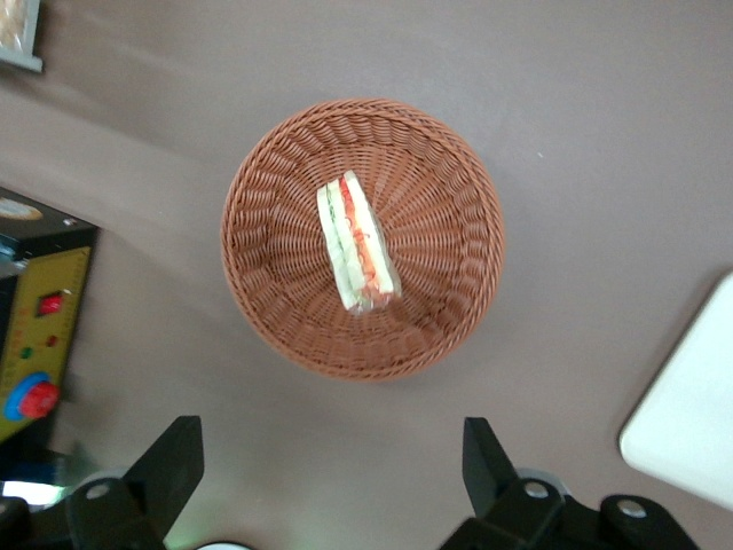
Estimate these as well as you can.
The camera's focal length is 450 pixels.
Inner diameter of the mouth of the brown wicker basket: 27.4cm
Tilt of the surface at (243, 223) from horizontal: 59°
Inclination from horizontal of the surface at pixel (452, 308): 61°
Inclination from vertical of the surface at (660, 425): 89°
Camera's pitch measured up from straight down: 13°
